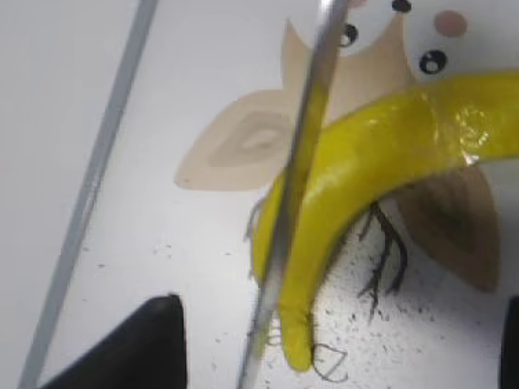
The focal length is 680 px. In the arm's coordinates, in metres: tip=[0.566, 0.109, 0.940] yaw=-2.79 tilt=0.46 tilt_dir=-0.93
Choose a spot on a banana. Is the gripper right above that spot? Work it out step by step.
Banana: pixel (453, 123)
Going straight down, the gripper lands at: (389, 279)
Error right in the picture ~ 0.025 m
Error up in the picture ~ 0.060 m
Picture right, in the arm's axes = (cos(yaw), sin(yaw)) = (cos(-2.79), sin(-2.79)) = (-0.939, -0.344)
Picture up, in the arm's axes = (-sin(yaw), cos(yaw)) = (0.344, -0.939)
Move = error right * picture right + error up * picture up = 0.025 * (-0.939, -0.344) + 0.060 * (0.344, -0.939) = (-0.003, -0.065) m
New position = tip + move = (0.566, 0.109) + (-0.003, -0.065) = (0.563, 0.044) m
Length of the move = sqrt((-0.003)**2 + (-0.065)**2) = 0.065 m
Lined up (within 0.02 m)? 0.065 >= 0.02, so no
